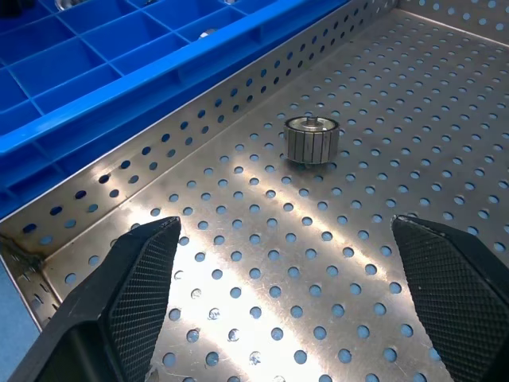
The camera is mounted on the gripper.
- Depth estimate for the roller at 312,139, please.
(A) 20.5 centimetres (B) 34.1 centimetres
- (A)
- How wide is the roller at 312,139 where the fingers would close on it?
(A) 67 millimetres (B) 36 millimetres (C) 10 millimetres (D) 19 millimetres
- (B)
